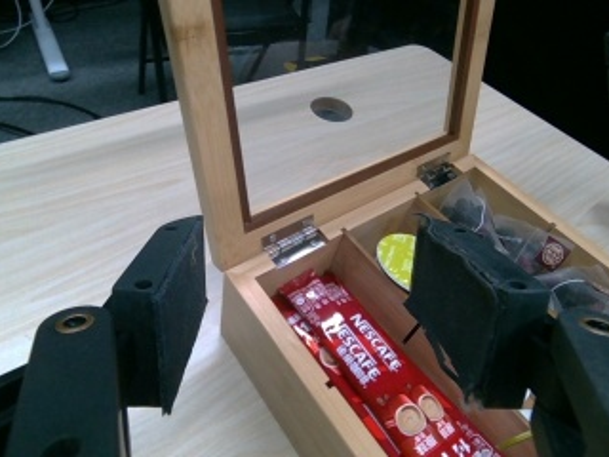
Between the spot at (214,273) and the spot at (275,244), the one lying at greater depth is the spot at (214,273).
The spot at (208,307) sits 11.6 inches from the camera.
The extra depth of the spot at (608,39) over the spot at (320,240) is 2.1 inches.
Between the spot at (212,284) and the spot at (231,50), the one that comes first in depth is the spot at (231,50).
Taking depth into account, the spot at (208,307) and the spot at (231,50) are 7.0 inches apart.
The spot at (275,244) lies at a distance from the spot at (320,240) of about 1.2 inches.
